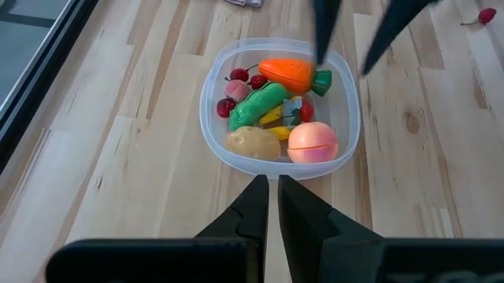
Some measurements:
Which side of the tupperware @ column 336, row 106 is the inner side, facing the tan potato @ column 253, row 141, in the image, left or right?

left

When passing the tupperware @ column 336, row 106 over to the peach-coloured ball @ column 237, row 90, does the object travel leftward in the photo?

yes

